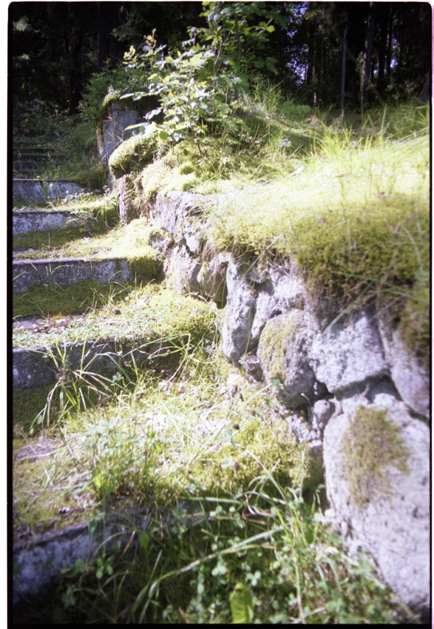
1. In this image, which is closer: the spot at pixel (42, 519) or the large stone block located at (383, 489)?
The large stone block located at (383, 489).
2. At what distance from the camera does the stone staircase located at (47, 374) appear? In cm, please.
161 centimetres.
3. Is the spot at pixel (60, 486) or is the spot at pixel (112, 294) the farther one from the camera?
The spot at pixel (112, 294).
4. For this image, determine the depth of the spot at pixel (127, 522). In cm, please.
112 centimetres.
